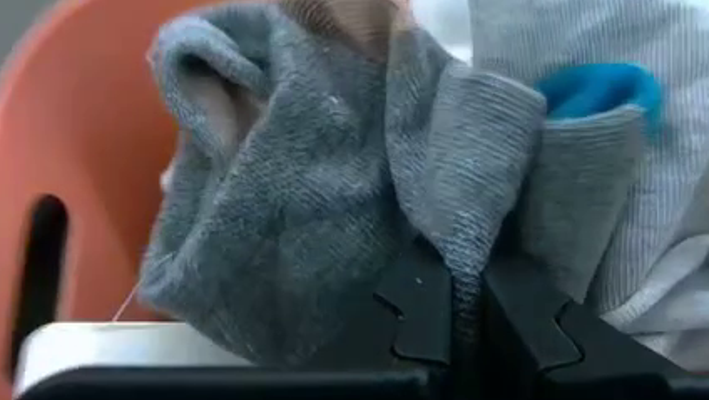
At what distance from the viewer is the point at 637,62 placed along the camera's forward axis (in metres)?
0.098

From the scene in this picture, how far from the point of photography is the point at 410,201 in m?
0.097

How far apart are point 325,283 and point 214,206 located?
26 mm

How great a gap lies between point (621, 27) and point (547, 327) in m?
0.066

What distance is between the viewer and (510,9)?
0.105 meters

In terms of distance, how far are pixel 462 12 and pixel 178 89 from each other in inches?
2.36

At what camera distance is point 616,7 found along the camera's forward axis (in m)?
0.099

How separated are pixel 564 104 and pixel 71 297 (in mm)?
129

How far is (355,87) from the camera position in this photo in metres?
0.109

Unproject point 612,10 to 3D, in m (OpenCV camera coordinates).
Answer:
(0.051, -0.037, 0.100)

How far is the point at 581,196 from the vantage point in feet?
0.306

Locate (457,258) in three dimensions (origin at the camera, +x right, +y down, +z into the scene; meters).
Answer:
(0.017, 0.009, 0.087)

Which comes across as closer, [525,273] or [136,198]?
[525,273]

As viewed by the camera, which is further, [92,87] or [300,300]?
[92,87]

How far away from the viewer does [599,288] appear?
98mm

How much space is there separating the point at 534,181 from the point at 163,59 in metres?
0.078

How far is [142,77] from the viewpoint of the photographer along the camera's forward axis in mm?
153

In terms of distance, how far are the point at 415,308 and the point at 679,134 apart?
0.207ft

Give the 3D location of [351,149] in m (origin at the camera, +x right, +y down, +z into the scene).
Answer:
(0.000, -0.010, 0.107)

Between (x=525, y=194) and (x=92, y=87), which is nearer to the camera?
(x=525, y=194)

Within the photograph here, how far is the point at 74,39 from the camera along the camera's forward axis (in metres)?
0.142
